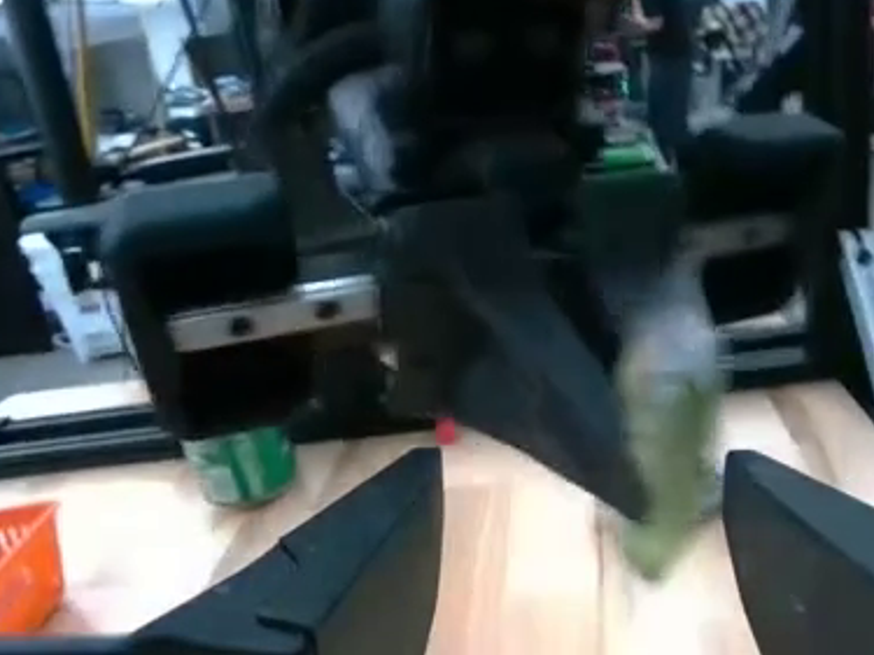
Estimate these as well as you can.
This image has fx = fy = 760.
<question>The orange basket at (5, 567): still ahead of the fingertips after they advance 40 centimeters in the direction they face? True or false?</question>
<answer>False.</answer>
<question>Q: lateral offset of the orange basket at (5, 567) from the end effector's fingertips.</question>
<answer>Left: 26.7 centimeters.</answer>
